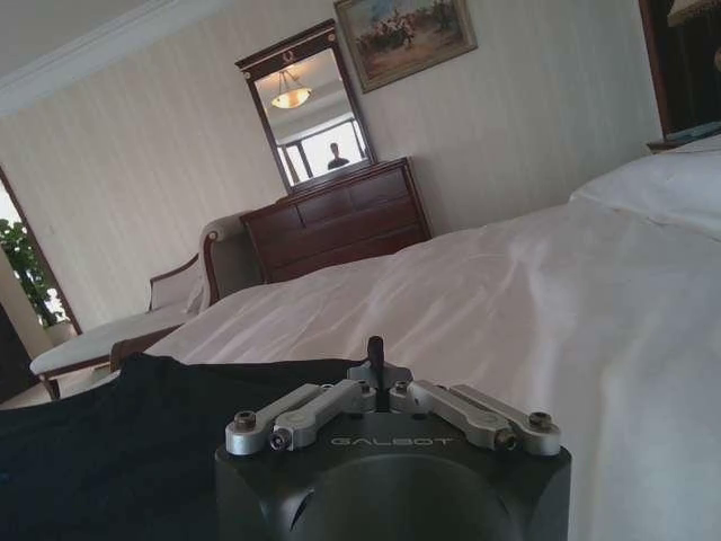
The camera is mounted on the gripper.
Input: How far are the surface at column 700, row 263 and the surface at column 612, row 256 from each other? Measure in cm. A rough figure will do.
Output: 11
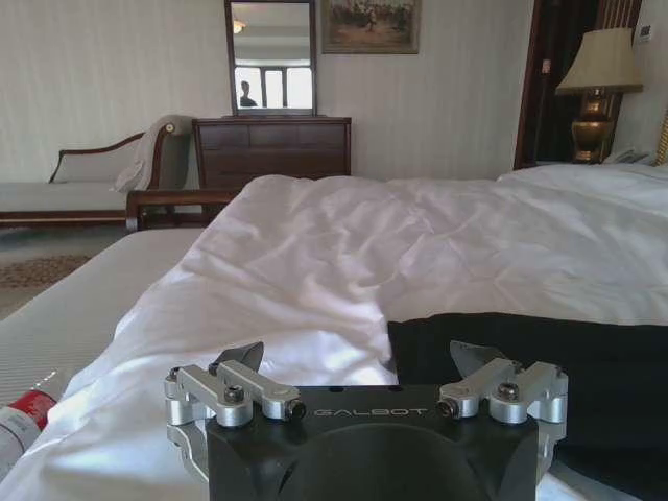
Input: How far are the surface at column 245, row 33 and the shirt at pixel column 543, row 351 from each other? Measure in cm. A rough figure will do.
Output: 347
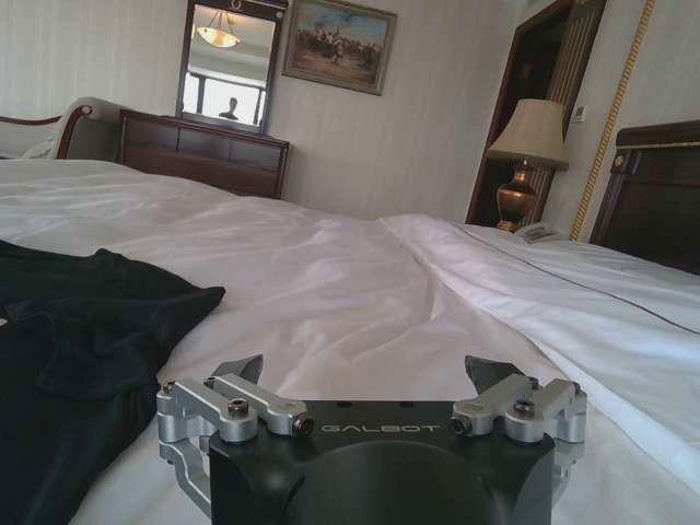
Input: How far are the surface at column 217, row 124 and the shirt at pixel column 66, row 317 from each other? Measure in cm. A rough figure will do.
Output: 334
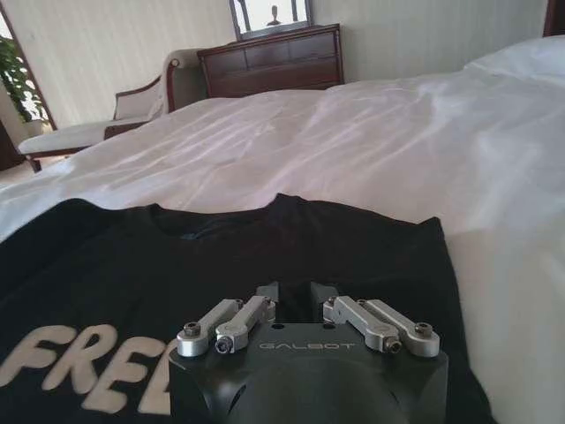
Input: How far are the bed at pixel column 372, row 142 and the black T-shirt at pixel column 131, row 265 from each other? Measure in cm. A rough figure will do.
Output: 41
